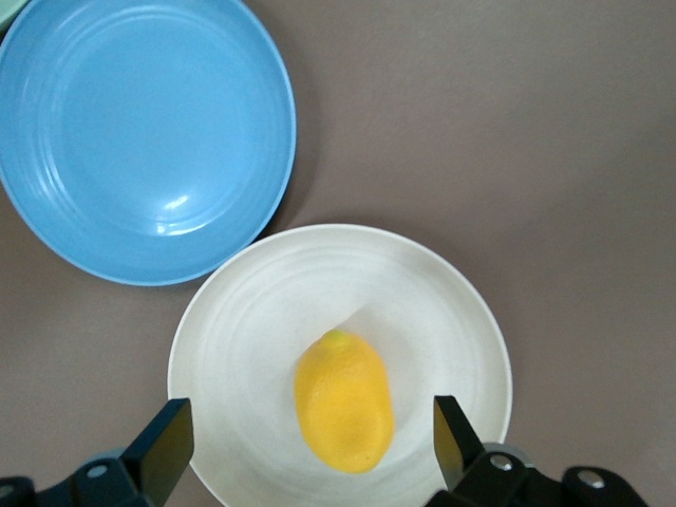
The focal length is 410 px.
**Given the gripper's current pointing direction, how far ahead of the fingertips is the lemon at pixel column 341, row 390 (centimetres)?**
about 6.3 cm

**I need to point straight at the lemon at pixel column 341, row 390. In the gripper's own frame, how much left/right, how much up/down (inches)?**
right: 0.5 in / down: 0.9 in

